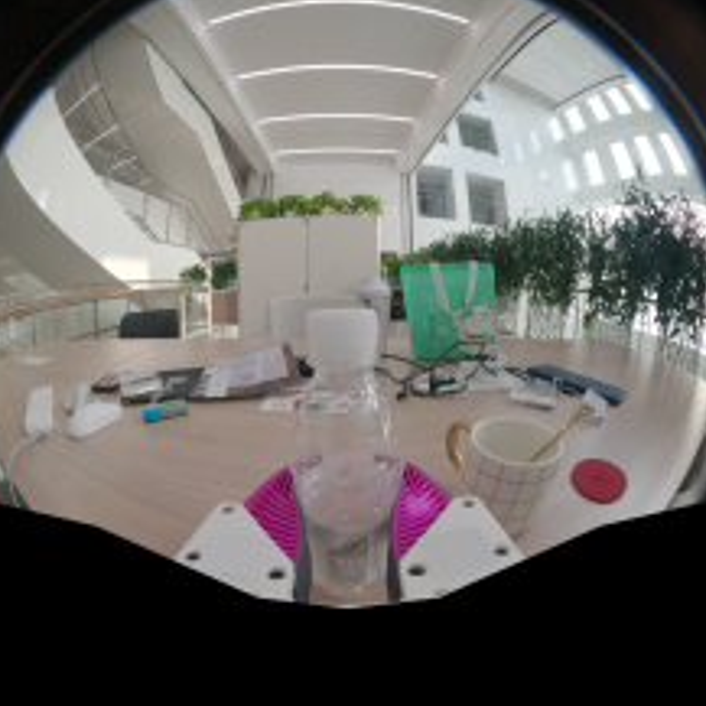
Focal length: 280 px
Work out how far the pale mug near (509,466) is from the green bag near (444,310). -> The distance is about 1.9 ft.
Next, the distance between the tabletop near (180,460) and the surface at (356,258). -> Straight line: 9.4 ft.
Estimate, in the real 3D scene, the distance from the surface at (483,248) to the surface at (369,216). -> About 5.7 ft, straight-line.
Looking at this photo, what's the depth of the tabletop near (180,460)? -> It's about 0.9 ft away.
camera to the pale mug near (509,466) distance pls -> 0.5 ft.
I'd like the distance from the camera to the surface at (180,353). -> 2.7 ft from the camera.
